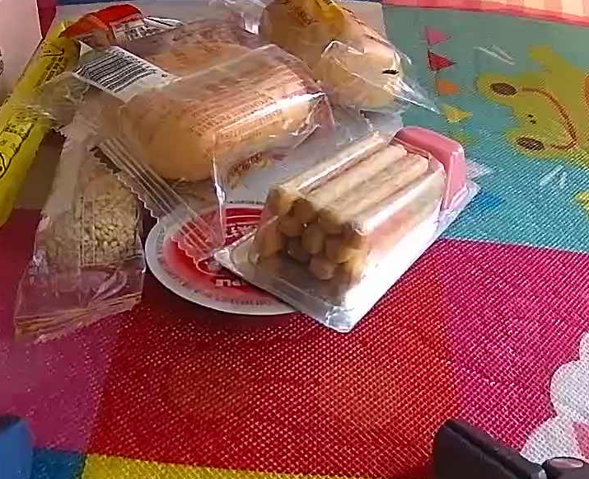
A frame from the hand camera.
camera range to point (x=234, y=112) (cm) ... 18.4
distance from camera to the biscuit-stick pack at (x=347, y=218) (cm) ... 16.1
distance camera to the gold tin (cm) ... Not in view.
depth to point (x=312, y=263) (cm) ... 16.8
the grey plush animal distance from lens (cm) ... Grey plush animal not visible.
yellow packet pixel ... (x=1, y=152)
